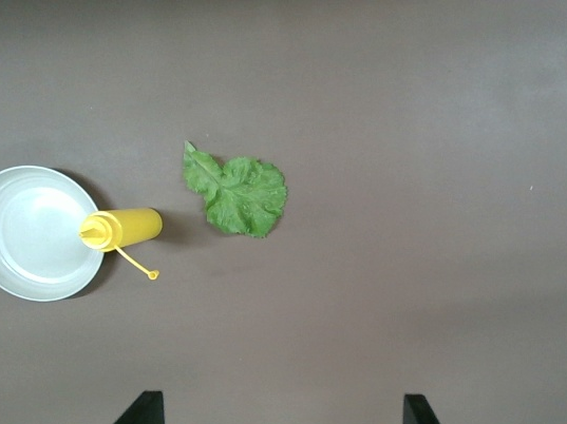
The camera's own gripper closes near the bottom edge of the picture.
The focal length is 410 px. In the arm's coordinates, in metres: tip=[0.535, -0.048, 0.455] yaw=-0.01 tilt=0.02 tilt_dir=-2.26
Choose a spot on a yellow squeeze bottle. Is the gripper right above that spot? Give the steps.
Yellow squeeze bottle: at (106, 231)
Where the gripper would land: (307, 254)
Error right in the image ≈ -0.224 m
Error up in the image ≈ 0.049 m
Image right, in the arm's axes = (cos(yaw), sin(yaw)) = (cos(-0.01), sin(-0.01)) = (1.000, -0.010)
Image up, in the arm's axes = (-sin(yaw), cos(yaw)) = (0.010, 1.000)
Move = error right × image right + error up × image up = -0.224 × (1.000, -0.010) + 0.049 × (0.010, 1.000) = (-0.224, 0.051) m
Goal = tip + move = (0.535, -0.048) + (-0.224, 0.051) = (0.311, 0.003) m
Length of the move = √((-0.224)² + 0.051²) = 0.230 m
Lined up (within 0.02 m)? 0.230 ≥ 0.02, so no
